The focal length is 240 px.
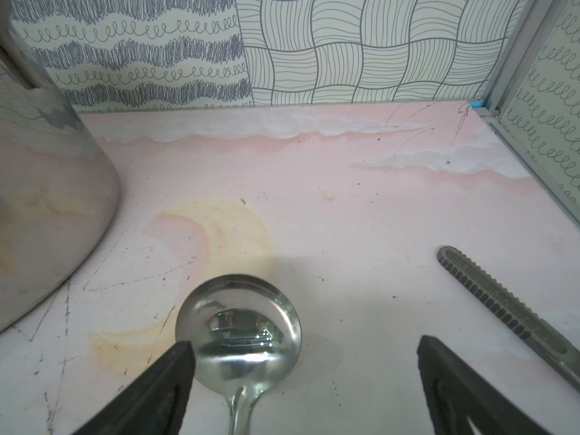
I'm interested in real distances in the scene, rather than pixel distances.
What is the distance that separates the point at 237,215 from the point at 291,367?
14.0 centimetres

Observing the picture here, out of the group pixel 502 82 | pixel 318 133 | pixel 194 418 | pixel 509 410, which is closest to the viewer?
pixel 509 410

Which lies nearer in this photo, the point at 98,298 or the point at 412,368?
the point at 412,368

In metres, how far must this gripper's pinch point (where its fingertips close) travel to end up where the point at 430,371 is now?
0.046

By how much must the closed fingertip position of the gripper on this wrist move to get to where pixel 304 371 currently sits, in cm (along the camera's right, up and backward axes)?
(0.4, -4.4, -6.2)

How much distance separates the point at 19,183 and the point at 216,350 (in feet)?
0.546

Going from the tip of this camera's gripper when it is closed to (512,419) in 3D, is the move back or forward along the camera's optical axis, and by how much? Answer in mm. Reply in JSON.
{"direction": "back", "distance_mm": 39}

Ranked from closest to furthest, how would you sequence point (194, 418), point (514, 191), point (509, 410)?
1. point (509, 410)
2. point (194, 418)
3. point (514, 191)

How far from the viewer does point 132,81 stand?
0.399 meters

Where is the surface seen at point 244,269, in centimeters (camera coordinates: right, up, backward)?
(-3.7, -4.0, -20.6)

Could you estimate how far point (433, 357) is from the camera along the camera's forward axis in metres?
0.084

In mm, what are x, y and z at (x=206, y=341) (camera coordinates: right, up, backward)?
(-47, -65, -142)

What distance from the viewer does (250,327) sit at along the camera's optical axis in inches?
5.49

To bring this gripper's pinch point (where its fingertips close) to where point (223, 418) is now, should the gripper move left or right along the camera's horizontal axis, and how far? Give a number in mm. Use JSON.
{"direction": "left", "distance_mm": 45}

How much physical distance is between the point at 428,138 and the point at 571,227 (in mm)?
160

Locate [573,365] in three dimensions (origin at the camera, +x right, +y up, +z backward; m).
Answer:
(0.169, -0.083, -0.137)

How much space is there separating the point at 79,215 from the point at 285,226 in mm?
170

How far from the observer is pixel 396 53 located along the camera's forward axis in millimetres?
350

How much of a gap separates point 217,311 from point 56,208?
154 mm

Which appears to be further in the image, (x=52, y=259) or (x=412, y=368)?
(x=52, y=259)

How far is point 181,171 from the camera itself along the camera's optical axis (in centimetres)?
29.2

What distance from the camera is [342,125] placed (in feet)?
1.092

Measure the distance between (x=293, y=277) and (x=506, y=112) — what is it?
0.432m

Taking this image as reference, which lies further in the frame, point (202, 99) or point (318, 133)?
point (202, 99)

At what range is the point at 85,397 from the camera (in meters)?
0.160

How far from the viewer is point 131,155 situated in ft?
1.049

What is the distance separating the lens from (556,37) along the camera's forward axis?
11.44 inches
